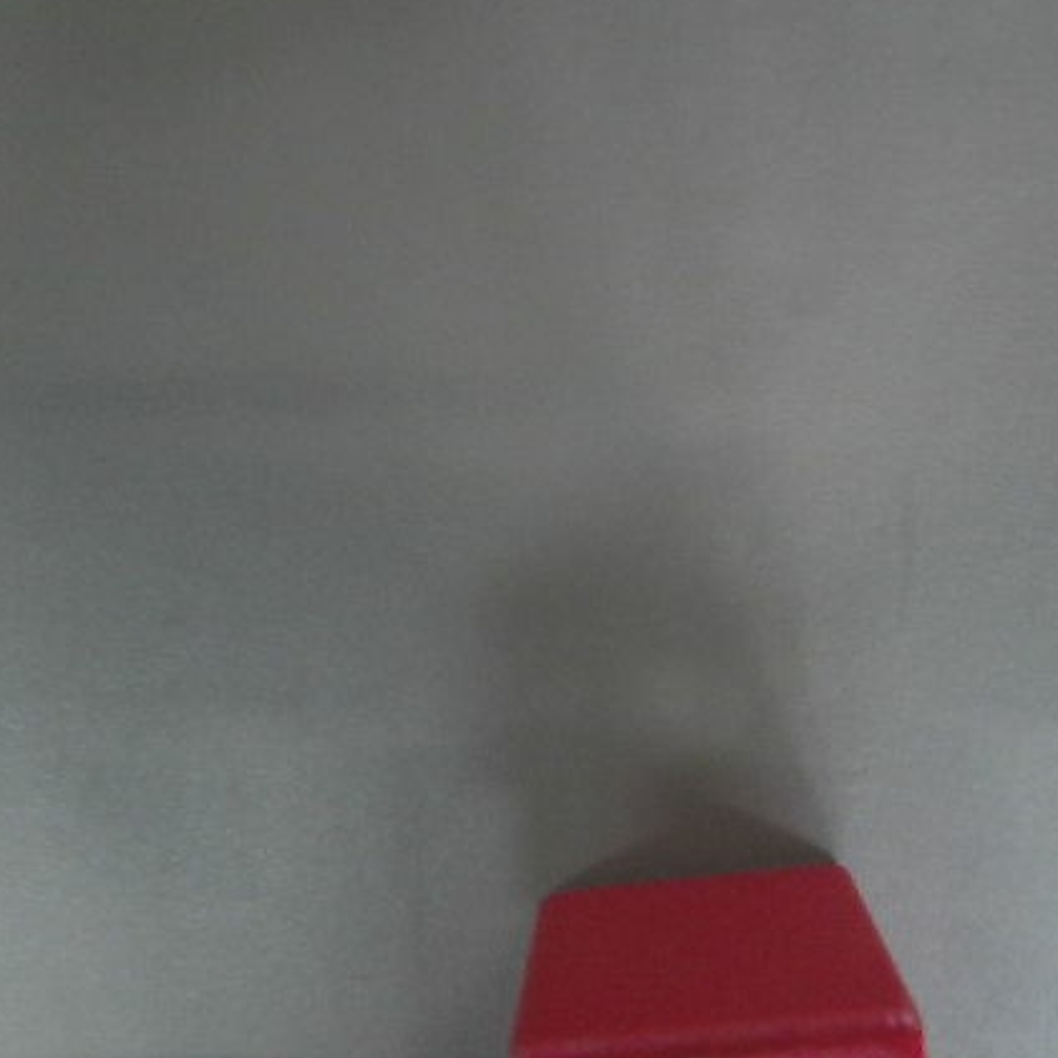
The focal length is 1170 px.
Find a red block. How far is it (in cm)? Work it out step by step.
Pixel: (744, 978)
Edges: (527, 977), (898, 977)
Size in the image = 898 - 527 = 371 px
True size ≈ 4.7 cm
Distance = focal length · true size / size in the image = 1170 · 4.7 / 371 = 14.8 cm
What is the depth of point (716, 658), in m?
0.180
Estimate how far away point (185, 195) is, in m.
0.175
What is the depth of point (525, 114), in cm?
17.5
